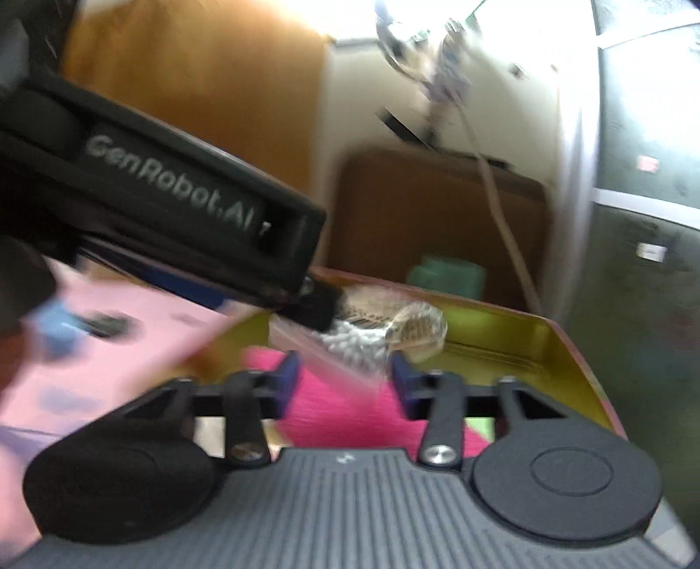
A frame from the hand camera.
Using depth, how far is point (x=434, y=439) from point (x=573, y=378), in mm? They're about 273 mm apart.
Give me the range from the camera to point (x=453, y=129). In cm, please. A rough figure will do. 43 cm or so.
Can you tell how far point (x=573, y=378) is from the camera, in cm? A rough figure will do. Close to 24 cm.
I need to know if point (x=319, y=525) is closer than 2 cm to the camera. no
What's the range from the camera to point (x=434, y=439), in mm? Close to 61 mm.
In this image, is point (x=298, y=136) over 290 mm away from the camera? yes
